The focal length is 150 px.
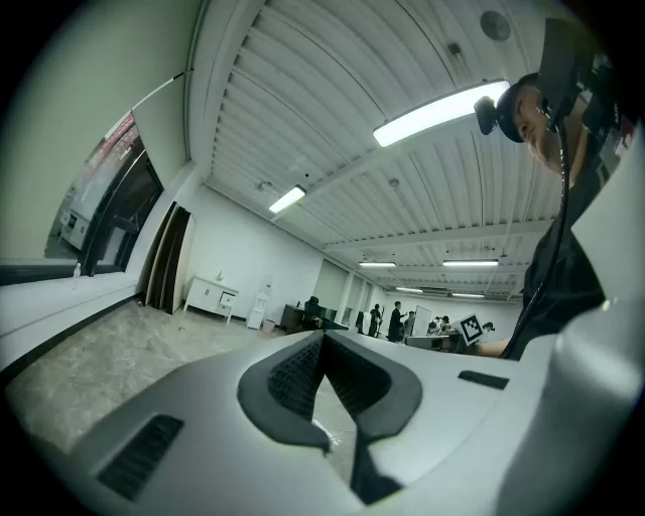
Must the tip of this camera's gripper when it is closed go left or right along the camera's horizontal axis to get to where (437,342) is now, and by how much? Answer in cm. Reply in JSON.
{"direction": "right", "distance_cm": 26.9}

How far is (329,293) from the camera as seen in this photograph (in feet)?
18.08

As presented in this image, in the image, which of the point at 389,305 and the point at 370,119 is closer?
the point at 370,119

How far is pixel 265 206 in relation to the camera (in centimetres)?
377.8

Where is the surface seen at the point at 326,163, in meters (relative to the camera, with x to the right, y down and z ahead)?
(0.049, -1.375, 2.015)

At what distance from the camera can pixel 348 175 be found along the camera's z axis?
1.88 meters

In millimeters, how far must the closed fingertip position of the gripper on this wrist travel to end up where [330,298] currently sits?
5611

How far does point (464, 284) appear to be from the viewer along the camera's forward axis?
153.65 inches

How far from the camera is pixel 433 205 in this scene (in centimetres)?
203.0

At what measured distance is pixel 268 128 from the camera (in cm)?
162.1

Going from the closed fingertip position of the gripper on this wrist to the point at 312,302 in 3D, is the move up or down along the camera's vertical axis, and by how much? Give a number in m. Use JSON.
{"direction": "down", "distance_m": 1.205}

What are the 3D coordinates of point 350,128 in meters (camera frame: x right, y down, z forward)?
(0.311, -1.470, 1.411)

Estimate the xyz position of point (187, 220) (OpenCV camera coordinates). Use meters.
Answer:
(-2.445, -0.695, 2.213)

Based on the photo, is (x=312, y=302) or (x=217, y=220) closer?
(x=217, y=220)

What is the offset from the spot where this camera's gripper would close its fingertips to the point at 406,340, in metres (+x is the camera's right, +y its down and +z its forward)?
(0.200, 0.150, 0.216)

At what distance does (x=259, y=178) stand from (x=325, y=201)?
4.602 ft

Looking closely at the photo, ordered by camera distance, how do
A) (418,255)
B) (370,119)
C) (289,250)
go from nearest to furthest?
(370,119) < (418,255) < (289,250)

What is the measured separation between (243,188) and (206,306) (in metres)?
2.80

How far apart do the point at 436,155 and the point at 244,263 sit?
431.1cm

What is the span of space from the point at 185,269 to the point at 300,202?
2.93 meters

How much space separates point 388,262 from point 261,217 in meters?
3.79

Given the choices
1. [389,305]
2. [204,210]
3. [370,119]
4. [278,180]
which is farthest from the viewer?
[389,305]

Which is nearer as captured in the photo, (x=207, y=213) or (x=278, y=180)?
(x=278, y=180)

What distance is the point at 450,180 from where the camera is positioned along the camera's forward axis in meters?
1.54

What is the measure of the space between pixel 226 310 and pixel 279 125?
140.07 inches

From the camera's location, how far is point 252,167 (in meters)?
2.46

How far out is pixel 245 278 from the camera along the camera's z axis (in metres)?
3.71
